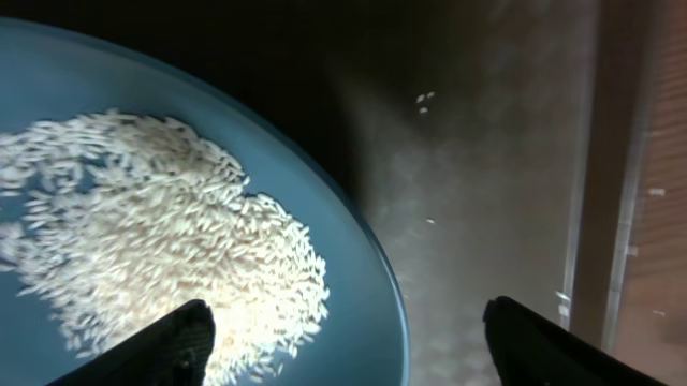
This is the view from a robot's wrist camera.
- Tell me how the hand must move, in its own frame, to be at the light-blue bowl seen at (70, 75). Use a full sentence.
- The move is 87 millimeters to the left, 58 millimeters up and 45 millimeters forward.
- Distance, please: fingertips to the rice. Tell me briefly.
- My estimate: 88 millimeters.
